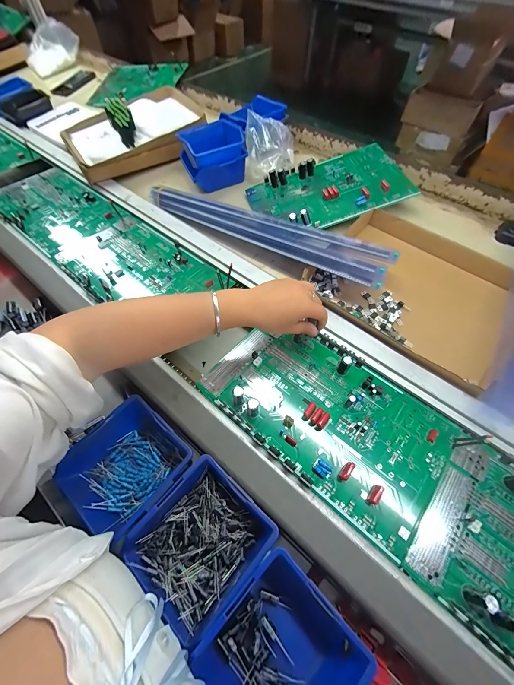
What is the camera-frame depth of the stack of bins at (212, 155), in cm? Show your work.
Edges: (203, 123), (223, 188)
Actual size across the line of sight: about 15.4 cm
Apparent size = sqrt((223 - 203)^2 + (188 - 123)^2) = 68 px
Focal length: about 280 px
Distance from the camera = focal length * actual size / apparent size = 280 * 15.4 / 68 = 63.4 cm
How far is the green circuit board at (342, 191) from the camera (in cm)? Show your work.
Edges: (251, 209), (396, 163)
Actual size across the line of sight: about 31.0 cm
Apparent size = sqrt((396 - 251)^2 + (209 - 163)^2) = 152 px
Distance from the camera = focal length * actual size / apparent size = 280 * 31.0 / 152 = 57.1 cm
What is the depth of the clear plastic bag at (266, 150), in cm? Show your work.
Edges: (253, 111), (253, 181)
Actual size across the line of sight: about 15.7 cm
Apparent size = 181 - 111 = 70 px
Distance from the camera = focal length * actual size / apparent size = 280 * 15.7 / 70 = 62.8 cm
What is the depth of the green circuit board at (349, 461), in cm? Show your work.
Edges: (243, 338), (430, 500)
Actual size across the line of sight: about 32.8 cm
Apparent size = sqrt((430 - 243)^2 + (500 - 338)^2) = 247 px
Distance from the camera = focal length * actual size / apparent size = 280 * 32.8 / 247 = 37.2 cm
